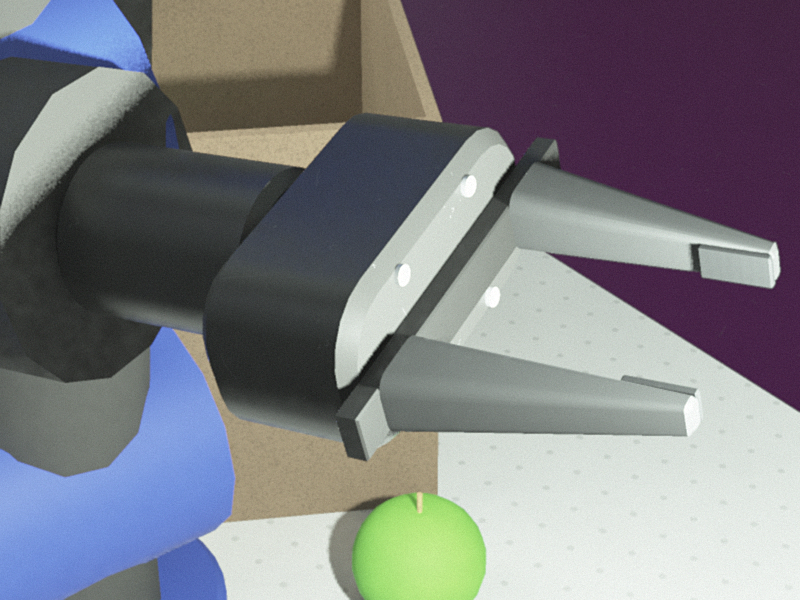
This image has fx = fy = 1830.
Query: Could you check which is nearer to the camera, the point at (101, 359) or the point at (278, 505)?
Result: point at (101, 359)
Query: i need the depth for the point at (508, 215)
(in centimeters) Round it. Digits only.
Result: 44
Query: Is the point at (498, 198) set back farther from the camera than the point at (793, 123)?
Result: no
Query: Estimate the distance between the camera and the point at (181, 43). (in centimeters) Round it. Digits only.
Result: 106
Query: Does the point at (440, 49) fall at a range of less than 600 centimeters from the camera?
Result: yes
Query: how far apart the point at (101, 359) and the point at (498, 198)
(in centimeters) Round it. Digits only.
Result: 12
